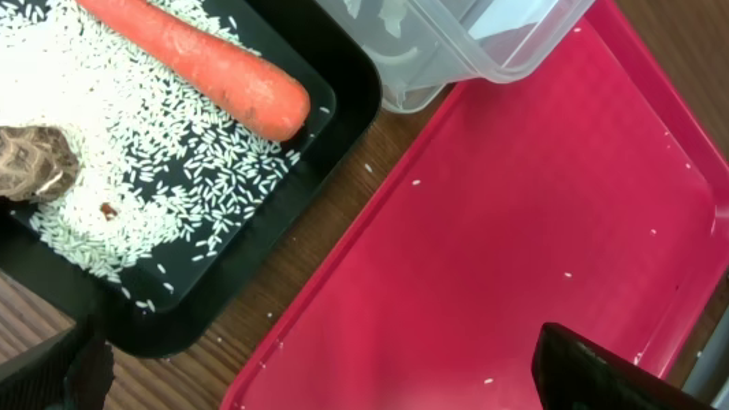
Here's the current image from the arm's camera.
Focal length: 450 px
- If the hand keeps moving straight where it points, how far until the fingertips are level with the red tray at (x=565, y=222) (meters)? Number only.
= 0.22
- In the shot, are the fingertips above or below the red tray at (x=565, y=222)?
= Below
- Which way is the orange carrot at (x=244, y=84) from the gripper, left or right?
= left
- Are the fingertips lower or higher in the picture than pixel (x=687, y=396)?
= Higher
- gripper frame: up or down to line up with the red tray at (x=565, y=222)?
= down
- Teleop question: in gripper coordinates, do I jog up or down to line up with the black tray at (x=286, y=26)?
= up
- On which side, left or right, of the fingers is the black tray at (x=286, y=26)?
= left
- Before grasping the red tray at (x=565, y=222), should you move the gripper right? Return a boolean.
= True
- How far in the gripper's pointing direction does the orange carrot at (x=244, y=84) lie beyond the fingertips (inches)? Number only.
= 6
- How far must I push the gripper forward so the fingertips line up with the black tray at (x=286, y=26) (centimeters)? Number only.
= 19
